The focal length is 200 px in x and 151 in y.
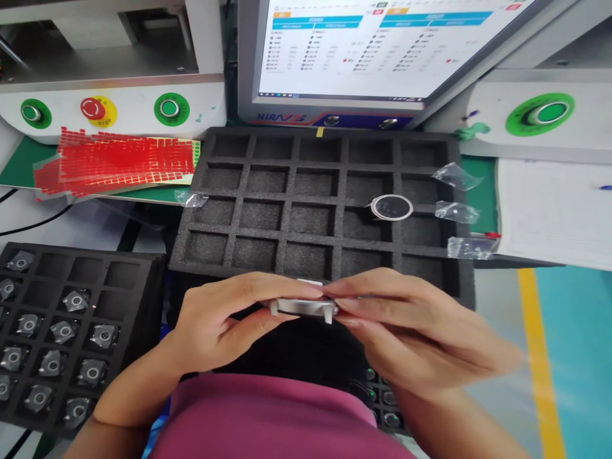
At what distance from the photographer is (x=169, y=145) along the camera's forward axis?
0.925 feet

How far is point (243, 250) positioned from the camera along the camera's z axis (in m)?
0.278

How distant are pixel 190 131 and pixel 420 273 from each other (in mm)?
423

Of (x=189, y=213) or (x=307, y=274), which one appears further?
(x=307, y=274)

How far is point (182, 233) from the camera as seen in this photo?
24.1 centimetres

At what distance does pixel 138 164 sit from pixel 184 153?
0.080 m

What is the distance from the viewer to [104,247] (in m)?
0.585

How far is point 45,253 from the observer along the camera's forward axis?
225mm

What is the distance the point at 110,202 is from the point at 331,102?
0.625m

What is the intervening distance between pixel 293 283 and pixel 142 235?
0.997 meters

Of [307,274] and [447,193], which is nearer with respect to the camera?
[307,274]

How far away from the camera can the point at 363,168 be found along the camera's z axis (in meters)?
0.343

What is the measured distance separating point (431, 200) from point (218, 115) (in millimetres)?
355

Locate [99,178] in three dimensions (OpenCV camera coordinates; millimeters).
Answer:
(-321, -114, 234)

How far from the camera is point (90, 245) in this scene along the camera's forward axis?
0.517 metres

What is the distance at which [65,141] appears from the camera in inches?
8.77

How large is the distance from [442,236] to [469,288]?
8.3cm

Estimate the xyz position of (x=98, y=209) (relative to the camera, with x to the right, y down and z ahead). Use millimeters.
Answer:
(-705, -100, 507)

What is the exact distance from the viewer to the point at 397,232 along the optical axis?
1.070 feet

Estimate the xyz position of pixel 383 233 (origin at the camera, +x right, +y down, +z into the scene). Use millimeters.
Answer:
(93, 8, 342)

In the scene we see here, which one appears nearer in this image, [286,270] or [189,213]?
[189,213]
